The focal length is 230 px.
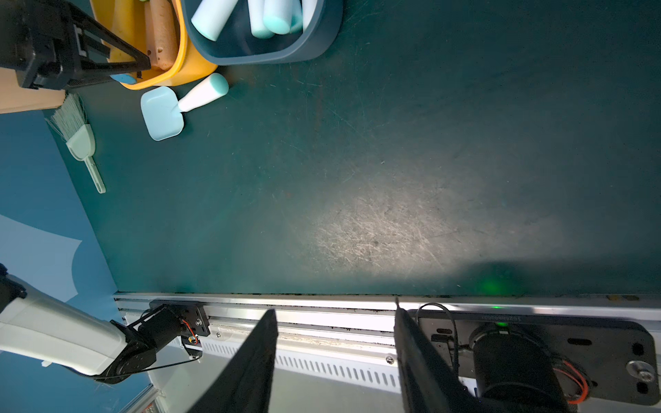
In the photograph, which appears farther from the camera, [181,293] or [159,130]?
[181,293]

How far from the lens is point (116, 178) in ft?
1.637

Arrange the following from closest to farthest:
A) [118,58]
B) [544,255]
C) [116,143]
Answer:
[544,255], [118,58], [116,143]

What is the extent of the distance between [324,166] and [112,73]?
0.256 meters

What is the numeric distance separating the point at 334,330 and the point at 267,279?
0.128 m

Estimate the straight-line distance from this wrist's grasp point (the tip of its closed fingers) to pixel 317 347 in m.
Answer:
0.313

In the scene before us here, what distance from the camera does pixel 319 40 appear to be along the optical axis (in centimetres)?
21.4

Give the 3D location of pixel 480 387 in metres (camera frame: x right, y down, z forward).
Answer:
(0.136, 0.162, 0.210)

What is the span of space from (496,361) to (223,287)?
1.352 ft

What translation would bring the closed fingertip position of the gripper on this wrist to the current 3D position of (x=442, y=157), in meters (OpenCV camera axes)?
(0.105, -0.085, 0.133)

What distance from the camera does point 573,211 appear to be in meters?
0.196

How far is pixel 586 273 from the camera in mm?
201

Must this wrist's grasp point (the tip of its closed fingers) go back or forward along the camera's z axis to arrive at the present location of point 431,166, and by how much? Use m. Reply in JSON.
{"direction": "forward", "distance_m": 0.139}

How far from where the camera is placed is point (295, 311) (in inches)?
14.24

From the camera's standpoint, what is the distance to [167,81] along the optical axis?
28.4 centimetres

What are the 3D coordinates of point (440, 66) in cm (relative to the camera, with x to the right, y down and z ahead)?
(10.0, -10.9, 21.1)

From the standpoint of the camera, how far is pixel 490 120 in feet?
0.671

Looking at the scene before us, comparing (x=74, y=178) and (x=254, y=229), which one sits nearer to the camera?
(x=254, y=229)

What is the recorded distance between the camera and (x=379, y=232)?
27.3 centimetres

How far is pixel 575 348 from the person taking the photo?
0.207 meters

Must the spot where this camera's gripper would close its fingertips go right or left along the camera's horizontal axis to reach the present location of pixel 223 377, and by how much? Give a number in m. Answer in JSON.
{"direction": "left", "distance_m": 0.035}

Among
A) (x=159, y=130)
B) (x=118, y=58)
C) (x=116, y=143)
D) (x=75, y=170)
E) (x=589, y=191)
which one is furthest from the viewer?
(x=75, y=170)

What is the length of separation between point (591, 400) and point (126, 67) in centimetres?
56.5

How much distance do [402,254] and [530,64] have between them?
0.644ft

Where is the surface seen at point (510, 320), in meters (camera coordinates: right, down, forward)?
(0.177, 0.115, 0.228)

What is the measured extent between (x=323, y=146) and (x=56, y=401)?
849 mm

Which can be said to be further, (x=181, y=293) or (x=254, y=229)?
(x=181, y=293)
